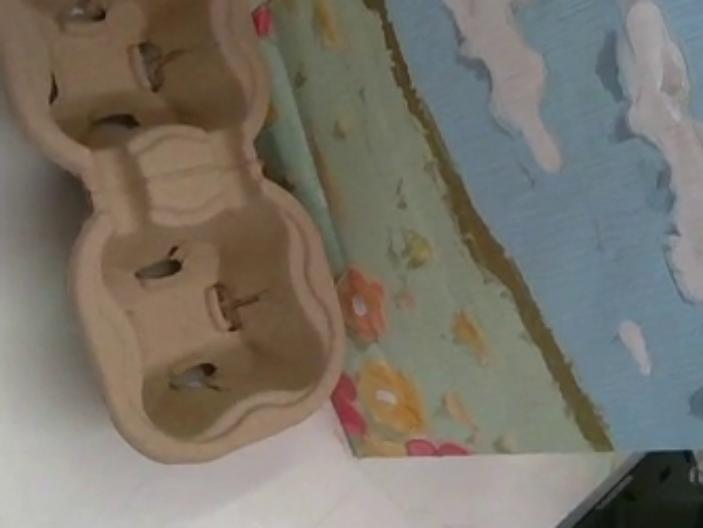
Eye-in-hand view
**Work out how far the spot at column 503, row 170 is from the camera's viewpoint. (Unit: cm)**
28 centimetres

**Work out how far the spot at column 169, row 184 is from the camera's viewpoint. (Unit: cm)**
32 centimetres

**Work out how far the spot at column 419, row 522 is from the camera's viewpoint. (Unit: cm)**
43 centimetres

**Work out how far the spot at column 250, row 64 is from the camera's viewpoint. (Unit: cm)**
35 centimetres

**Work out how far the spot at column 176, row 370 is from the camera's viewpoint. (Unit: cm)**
35 centimetres

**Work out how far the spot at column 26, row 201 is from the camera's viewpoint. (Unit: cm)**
33 centimetres

